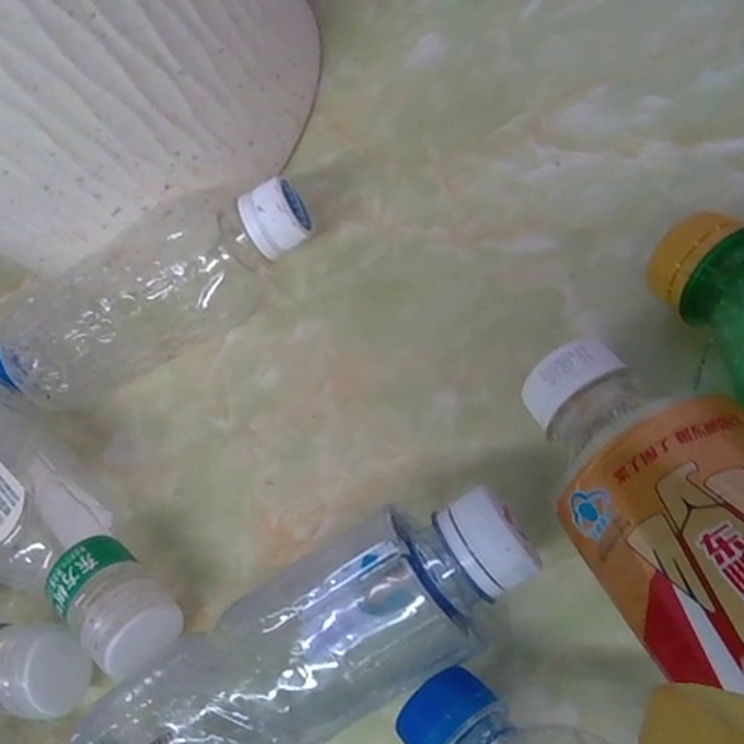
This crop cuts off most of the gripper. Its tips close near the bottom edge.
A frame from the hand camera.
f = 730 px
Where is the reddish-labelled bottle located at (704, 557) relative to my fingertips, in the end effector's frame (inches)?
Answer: Move the gripper 4.0 inches right, 0.9 inches down and 2.9 inches forward.
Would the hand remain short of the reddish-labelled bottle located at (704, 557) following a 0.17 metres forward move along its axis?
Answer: Nope
